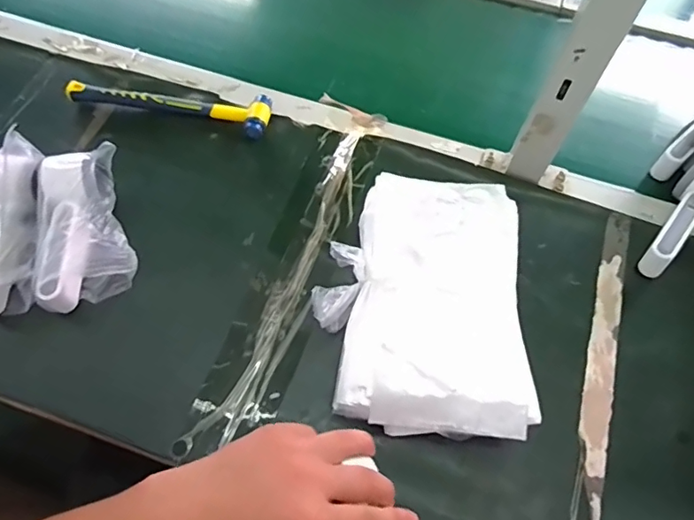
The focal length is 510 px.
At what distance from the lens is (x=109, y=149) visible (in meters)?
0.568

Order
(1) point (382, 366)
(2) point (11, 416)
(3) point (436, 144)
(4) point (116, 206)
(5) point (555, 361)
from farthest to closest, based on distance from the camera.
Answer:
1. (2) point (11, 416)
2. (3) point (436, 144)
3. (4) point (116, 206)
4. (5) point (555, 361)
5. (1) point (382, 366)

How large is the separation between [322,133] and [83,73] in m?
0.316

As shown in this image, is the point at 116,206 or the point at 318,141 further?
the point at 318,141

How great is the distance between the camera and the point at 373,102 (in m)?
0.674

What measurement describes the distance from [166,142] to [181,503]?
1.422 feet

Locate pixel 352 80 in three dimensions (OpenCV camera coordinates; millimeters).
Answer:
(8, -236, 675)

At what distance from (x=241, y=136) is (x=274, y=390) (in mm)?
303

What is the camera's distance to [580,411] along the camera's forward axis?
482 millimetres

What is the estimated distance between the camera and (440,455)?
460 mm

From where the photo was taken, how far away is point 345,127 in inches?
24.83

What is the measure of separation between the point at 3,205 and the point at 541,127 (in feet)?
1.772

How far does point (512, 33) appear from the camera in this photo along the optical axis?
735 mm

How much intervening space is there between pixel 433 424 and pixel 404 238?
0.172 meters

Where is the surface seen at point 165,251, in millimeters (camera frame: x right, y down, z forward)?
(-191, -9, 542)

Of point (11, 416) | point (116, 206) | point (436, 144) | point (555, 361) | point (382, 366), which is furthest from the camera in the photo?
point (11, 416)

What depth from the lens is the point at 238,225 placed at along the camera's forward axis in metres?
0.565

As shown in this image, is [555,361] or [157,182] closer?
[555,361]

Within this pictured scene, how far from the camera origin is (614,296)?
1.752 ft

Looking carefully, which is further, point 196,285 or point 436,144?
point 436,144

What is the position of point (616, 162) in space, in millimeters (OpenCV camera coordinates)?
(336, -122, 639)

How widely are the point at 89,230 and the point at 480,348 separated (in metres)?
0.389

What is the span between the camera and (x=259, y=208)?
57.6cm
